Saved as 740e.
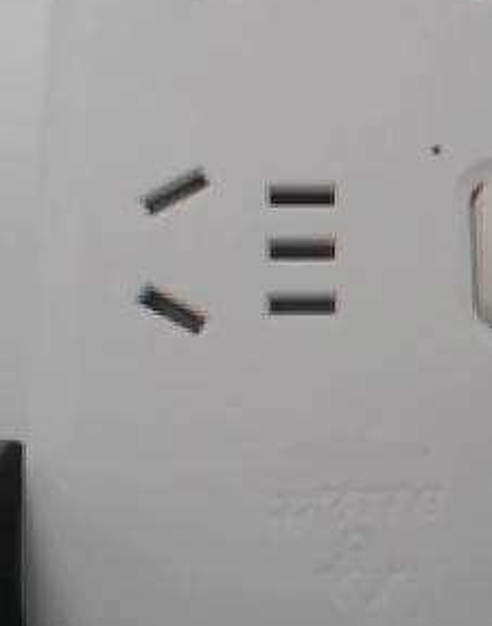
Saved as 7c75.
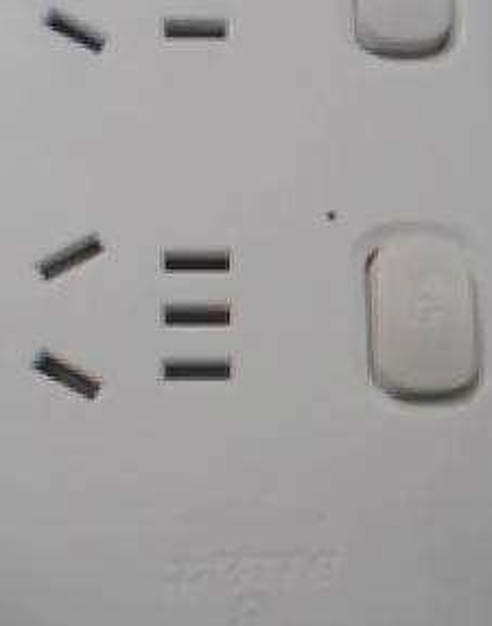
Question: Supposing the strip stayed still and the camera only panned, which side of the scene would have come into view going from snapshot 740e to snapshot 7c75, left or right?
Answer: right

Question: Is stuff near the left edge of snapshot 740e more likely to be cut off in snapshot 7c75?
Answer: yes

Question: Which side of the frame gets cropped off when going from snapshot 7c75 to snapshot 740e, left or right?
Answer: right

